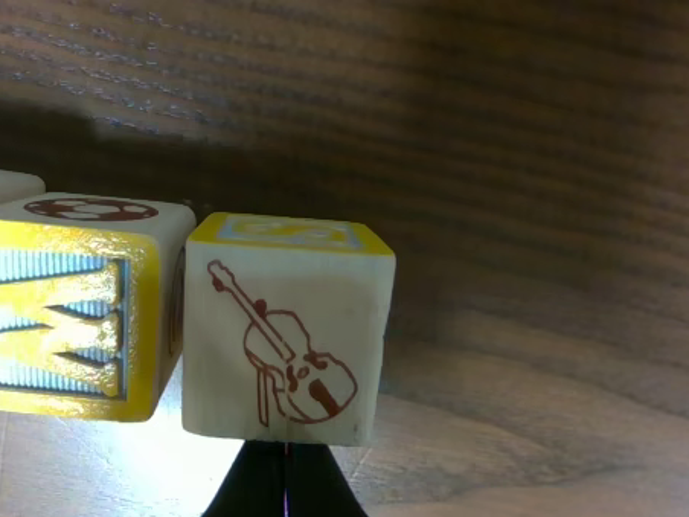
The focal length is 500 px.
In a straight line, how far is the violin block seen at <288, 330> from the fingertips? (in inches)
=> around 1.4 inches
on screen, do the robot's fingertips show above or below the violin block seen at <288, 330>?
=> below
